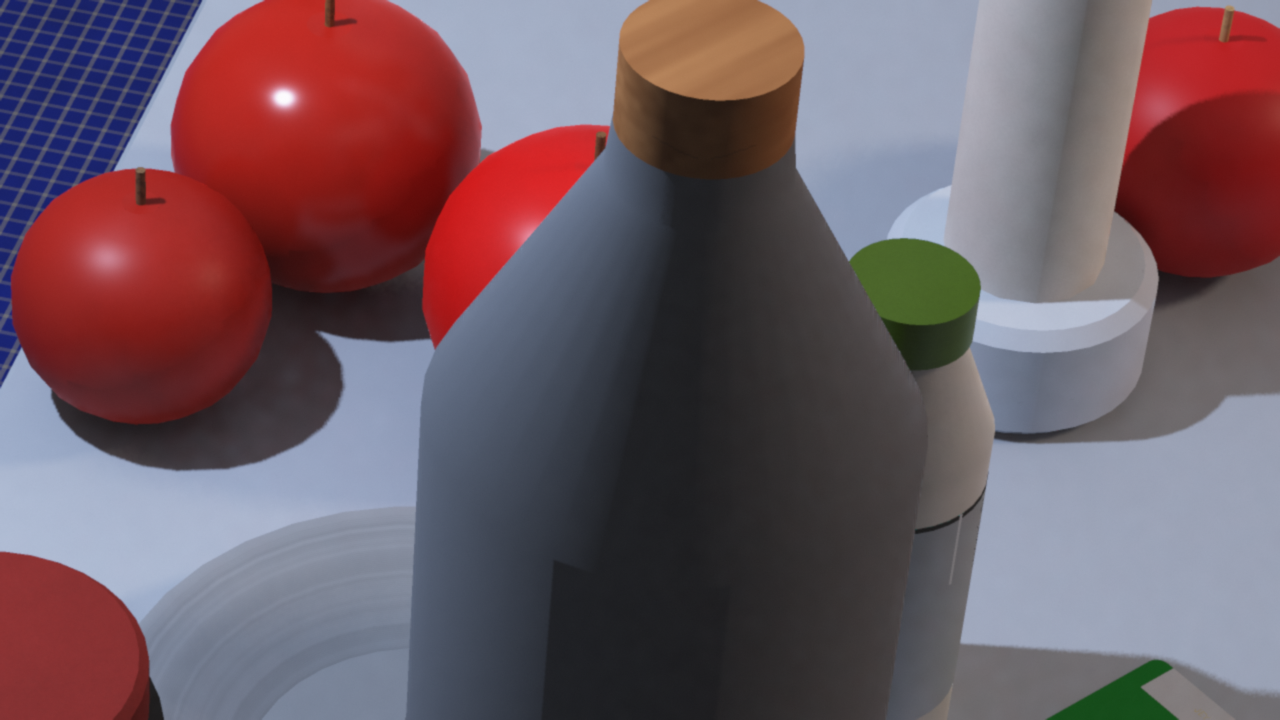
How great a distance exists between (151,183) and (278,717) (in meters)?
0.146

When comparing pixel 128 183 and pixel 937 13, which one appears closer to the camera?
pixel 128 183

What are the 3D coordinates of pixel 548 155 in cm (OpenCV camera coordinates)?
(-2.3, -5.1, 103.0)

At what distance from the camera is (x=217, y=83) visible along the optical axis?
1.064m

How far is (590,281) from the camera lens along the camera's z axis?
0.683 m

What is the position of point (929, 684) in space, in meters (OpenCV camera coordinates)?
(0.067, 0.076, 0.970)

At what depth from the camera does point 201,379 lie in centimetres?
103.1

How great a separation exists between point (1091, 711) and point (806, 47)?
27.2 cm

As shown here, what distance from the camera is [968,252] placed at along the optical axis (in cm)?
106.4

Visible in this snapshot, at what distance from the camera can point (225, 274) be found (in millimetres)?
1027

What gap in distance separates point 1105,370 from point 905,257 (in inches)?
6.37

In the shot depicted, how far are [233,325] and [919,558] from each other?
19.5 cm

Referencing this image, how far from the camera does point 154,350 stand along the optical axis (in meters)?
1.021

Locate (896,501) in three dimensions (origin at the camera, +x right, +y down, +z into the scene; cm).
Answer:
(4.3, 2.4, 70.6)

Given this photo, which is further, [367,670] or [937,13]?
[937,13]

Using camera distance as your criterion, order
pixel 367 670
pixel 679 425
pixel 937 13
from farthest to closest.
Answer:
pixel 937 13, pixel 367 670, pixel 679 425

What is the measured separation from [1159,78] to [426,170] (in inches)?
7.67

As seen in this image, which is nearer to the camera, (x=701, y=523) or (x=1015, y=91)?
(x=701, y=523)

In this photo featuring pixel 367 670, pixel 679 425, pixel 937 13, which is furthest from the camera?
pixel 937 13

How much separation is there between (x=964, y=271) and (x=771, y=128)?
25.6 centimetres

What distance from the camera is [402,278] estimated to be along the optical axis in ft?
3.639

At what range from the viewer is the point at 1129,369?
3.538 ft

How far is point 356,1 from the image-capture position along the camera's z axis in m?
1.079
